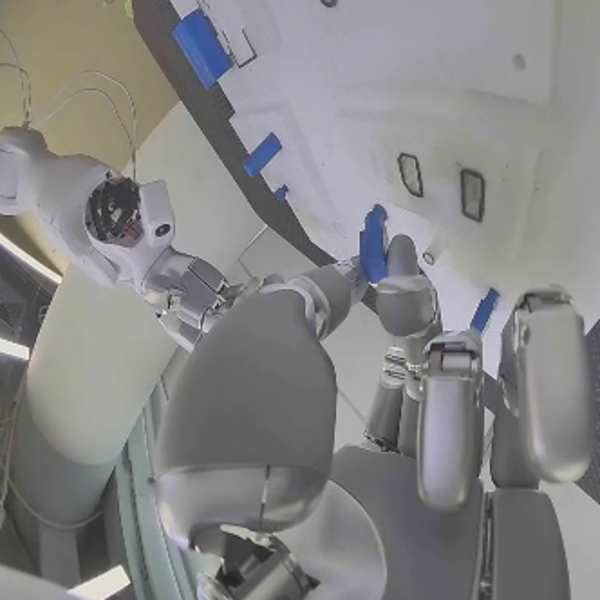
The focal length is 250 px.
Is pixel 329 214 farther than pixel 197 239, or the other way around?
pixel 197 239

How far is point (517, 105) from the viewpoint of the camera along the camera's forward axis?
50 millimetres

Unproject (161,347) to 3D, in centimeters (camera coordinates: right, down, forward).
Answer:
(-74.2, 19.2, 120.5)

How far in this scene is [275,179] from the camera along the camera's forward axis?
288 millimetres

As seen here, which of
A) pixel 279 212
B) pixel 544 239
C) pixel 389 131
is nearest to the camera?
pixel 544 239

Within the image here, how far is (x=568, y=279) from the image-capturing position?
6.4 cm

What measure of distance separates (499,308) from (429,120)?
0.343 ft

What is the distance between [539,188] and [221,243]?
1550 mm

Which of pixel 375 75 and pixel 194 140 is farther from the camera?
pixel 194 140

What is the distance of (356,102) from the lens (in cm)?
11.9

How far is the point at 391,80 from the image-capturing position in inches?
3.30

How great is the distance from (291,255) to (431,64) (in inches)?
50.04

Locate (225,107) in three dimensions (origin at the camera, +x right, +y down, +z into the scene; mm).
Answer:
(-113, -212, 300)

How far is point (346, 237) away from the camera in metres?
0.263

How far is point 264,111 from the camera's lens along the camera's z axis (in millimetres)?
206

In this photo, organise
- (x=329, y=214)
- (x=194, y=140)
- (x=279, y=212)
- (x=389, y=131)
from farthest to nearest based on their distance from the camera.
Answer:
(x=194, y=140) → (x=279, y=212) → (x=329, y=214) → (x=389, y=131)

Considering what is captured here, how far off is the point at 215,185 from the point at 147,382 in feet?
3.135

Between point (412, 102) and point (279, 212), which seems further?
point (279, 212)

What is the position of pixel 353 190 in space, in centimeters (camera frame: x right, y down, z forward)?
(4.0, -6.9, 18.0)

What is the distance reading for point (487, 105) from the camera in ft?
0.200

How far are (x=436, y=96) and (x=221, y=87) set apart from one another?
0.899ft

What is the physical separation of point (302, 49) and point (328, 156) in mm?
70

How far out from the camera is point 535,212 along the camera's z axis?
6.6 cm
